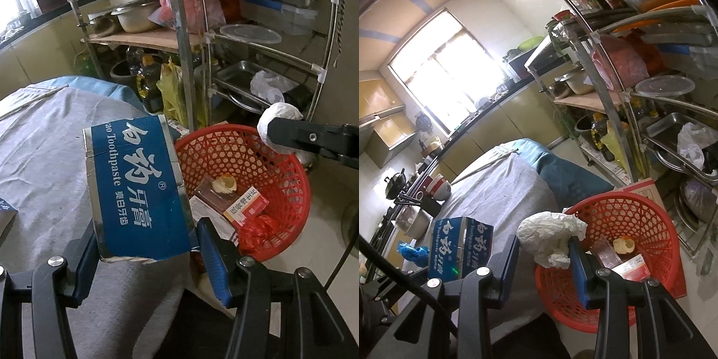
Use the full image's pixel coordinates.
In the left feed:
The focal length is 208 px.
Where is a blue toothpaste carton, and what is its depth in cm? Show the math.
Location: (135, 186)
Endpoints: (90, 199), (183, 182)
Size in the image = sqrt((183 - 90)^2 + (199 - 182)^2) = 95 px
True size ≈ 5.3 cm
Depth = focal length * true size / size in the image = 208 * 5.3 / 95 = 11.6 cm
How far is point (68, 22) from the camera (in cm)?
121.6
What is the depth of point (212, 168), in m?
0.412
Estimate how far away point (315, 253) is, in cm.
60.0
